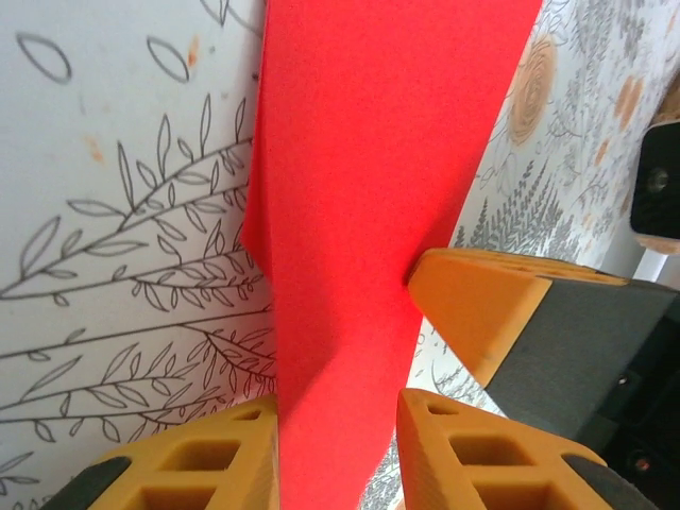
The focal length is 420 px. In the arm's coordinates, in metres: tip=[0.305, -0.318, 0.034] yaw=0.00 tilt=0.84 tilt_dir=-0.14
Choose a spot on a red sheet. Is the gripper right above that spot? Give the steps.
Red sheet: pixel (380, 95)
Spot straight below the gripper: (286, 369)
Error right in the image ≈ 0.036 m
Error up in the image ≈ 0.060 m
Image right, in the arm's axes = (cos(yaw), sin(yaw)) = (cos(0.00), sin(0.00)) = (1.000, 0.000)
Image up, in the arm's axes = (-sin(yaw), cos(yaw)) = (0.000, 1.000)
Move = error right × image right + error up × image up = 0.036 × (1.000, 0.000) + 0.060 × (0.000, 1.000) = (0.036, 0.060) m
Goal = tip + move = (0.305, -0.318) + (0.036, 0.060) = (0.341, -0.258) m
Length of the move = √(0.036² + 0.060²) = 0.070 m
Lined up (within 0.02 m)? 0.070 ≥ 0.02, so no
